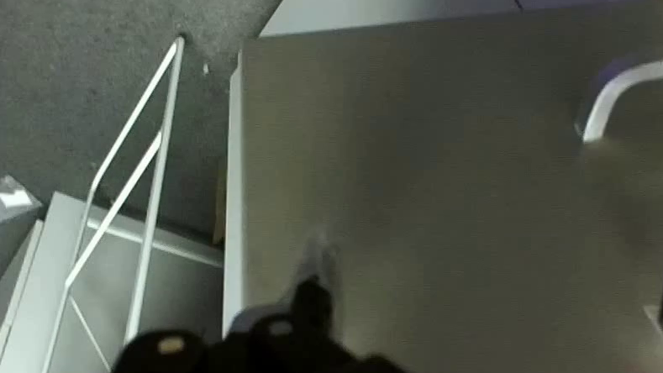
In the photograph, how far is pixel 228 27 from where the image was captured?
1.49 meters

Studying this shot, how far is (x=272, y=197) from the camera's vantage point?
0.24m

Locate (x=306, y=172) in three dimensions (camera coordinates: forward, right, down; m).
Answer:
(0.248, -0.010, -0.005)

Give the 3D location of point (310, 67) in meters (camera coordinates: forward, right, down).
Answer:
(0.288, -0.009, -0.055)

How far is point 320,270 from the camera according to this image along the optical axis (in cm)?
14.0

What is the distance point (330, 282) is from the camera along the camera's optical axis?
140mm

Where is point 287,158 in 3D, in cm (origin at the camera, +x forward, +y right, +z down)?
(25.4, -1.7, -1.1)

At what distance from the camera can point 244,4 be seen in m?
1.45

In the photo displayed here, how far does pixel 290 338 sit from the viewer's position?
0.365ft

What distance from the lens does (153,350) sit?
0.345ft

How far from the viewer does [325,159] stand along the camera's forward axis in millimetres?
252

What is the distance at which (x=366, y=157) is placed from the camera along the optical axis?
250 mm
